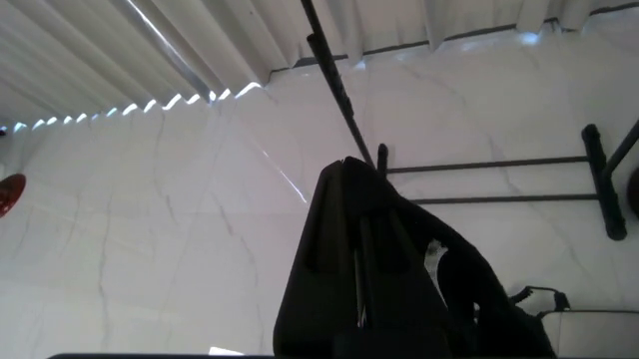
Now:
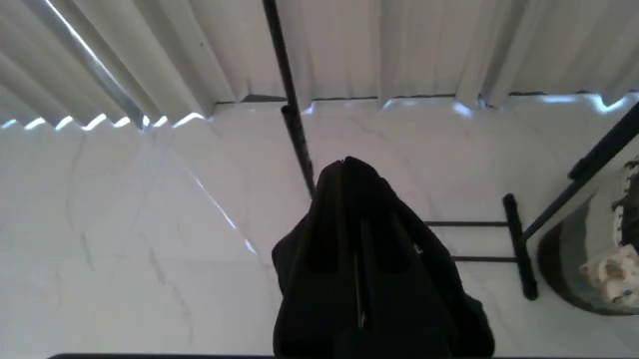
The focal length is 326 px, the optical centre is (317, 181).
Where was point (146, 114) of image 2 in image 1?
[212, 88]
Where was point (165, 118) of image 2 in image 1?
[228, 90]
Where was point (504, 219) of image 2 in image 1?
[584, 154]
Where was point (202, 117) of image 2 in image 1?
[259, 85]
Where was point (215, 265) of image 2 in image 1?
[275, 217]
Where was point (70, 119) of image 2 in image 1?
[154, 101]
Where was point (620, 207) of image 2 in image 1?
out of view
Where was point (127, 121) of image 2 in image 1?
[197, 97]
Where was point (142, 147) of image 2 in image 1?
[210, 119]
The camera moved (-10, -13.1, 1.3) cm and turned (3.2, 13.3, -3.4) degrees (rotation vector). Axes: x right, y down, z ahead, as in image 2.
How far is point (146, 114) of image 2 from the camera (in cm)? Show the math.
Same point in image 1: (212, 88)
Lens distortion: small
Without the rotation = (212, 88) rotated by (-3.2, -13.3, 3.4) degrees = (129, 90)
Disparity in y = 90 − 114 = -24 px
Pixels from centre = 90 − 181 = -91 px
Depth = (focal length × move down − pixels from centre × move ahead) / disparity = (326 × (-13.1) − (-91) × 1.3) / (-24) = (-4270.6 − (-118.3)) / (-24) = -4152.3 / (-24) = 173.0 cm
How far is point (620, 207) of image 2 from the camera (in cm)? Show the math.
Same point in image 1: out of view, so can't triangulate
Depth by eye ≈ 77.1 cm
